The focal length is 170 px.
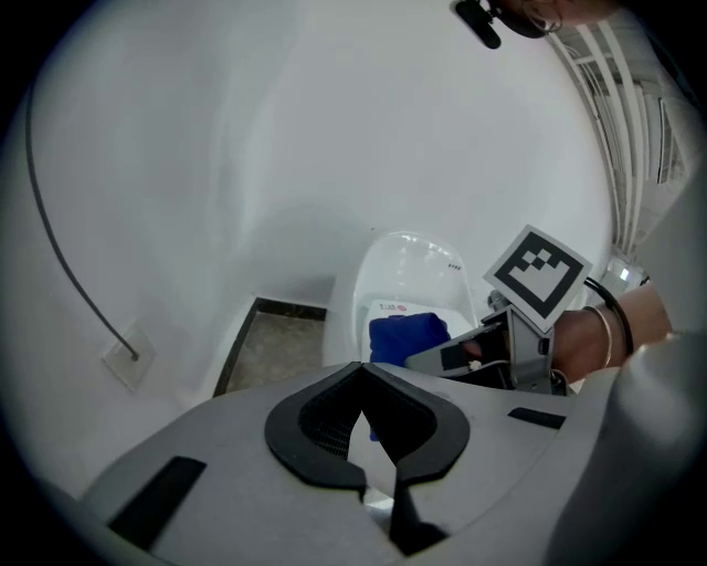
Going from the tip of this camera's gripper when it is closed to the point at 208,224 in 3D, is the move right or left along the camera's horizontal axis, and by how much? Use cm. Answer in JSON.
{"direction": "left", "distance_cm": 38.2}

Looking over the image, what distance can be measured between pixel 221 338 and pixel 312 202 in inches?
23.76

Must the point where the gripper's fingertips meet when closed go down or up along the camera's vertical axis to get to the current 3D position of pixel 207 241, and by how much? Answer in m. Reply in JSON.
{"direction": "up", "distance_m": 0.158}

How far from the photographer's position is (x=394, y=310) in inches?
14.22

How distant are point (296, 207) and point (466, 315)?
0.703m

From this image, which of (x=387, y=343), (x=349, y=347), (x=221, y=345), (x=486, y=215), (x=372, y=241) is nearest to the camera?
(x=387, y=343)

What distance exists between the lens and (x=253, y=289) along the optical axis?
74.3 cm

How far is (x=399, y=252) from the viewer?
40.1 centimetres

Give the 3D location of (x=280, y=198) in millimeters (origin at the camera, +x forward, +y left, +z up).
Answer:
(559, 287, 315)

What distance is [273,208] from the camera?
1.879 feet

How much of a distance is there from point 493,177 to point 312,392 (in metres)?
1.019

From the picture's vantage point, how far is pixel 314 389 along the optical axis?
0.227 feet

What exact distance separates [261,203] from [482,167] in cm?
96.3

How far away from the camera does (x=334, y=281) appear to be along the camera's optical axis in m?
0.778

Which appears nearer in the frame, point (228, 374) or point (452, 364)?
point (452, 364)

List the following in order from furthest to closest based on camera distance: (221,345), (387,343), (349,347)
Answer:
(221,345) > (349,347) > (387,343)

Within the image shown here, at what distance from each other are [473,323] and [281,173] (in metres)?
0.819

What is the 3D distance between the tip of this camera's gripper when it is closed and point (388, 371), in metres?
0.021

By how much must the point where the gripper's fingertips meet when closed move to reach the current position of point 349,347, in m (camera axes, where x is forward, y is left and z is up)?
(0.180, 0.020, -0.066)

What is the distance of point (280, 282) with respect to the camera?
745 millimetres

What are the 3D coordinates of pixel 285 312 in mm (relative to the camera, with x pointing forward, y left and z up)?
(826, 370, -158)

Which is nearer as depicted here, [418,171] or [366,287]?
[366,287]

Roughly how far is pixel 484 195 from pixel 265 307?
122.7cm

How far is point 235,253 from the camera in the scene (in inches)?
21.16

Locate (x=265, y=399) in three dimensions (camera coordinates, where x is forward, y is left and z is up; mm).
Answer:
(59, 40, -52)

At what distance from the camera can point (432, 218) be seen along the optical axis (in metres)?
0.678

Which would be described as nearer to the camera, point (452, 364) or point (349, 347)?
point (452, 364)
